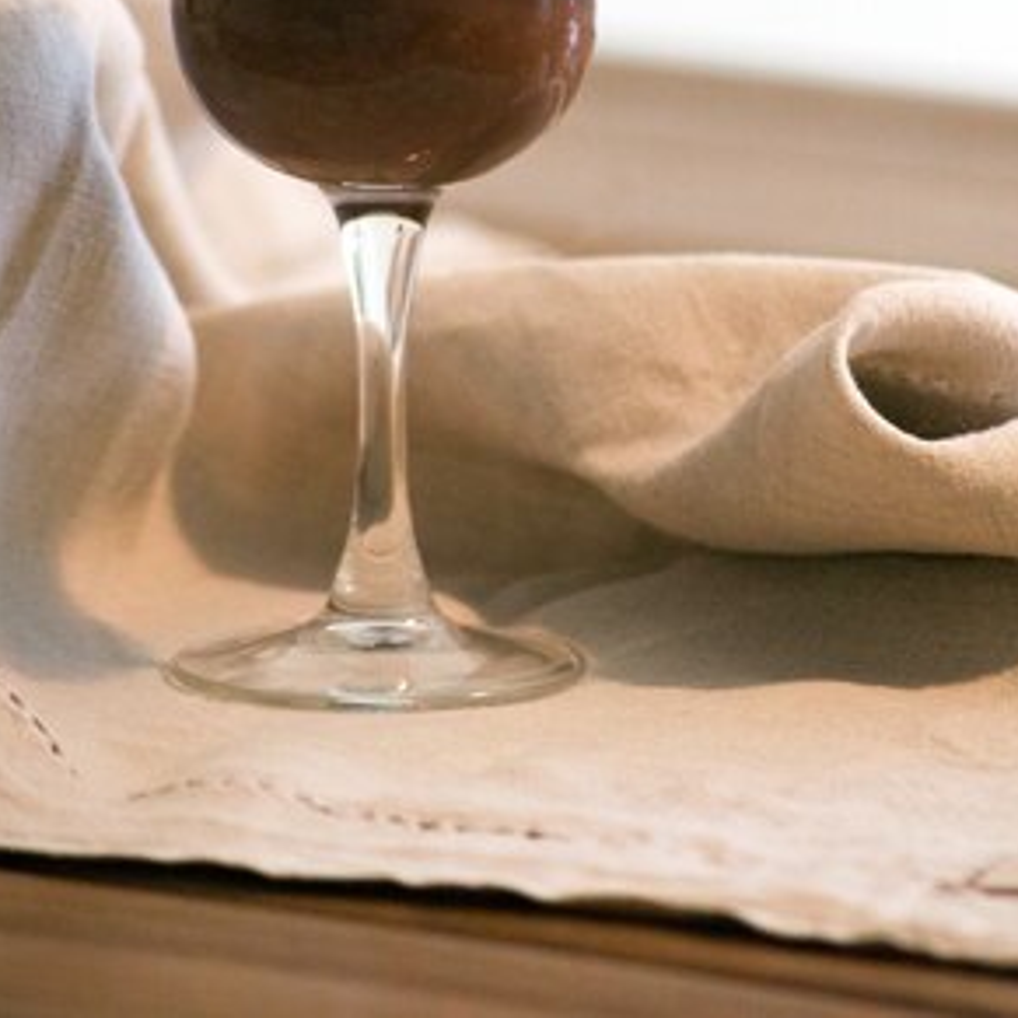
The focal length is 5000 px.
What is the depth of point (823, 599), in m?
0.745
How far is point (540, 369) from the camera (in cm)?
77.6
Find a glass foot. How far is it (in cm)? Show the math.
Position in the image: (379, 666)
Edges: (166, 666), (582, 662)
Apparent size = √((582 − 166)² + (666 − 662)²) = 416 px
Actual size ≈ 6.1 cm
Depth = focal length × actual size ÷ apparent size = 5000 × 6.1 ÷ 416 = 73.3 cm
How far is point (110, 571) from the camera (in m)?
0.777
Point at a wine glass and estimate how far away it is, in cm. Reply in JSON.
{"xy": [379, 36], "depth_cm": 70.3}
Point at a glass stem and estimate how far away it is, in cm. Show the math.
Position in the image: (383, 411)
Edges: (383, 620), (386, 197)
Apparent size = √((386 − 383)² + (620 − 197)²) = 423 px
Actual size ≈ 6.2 cm
Depth = focal length × actual size ÷ apparent size = 5000 × 6.2 ÷ 423 = 73.3 cm
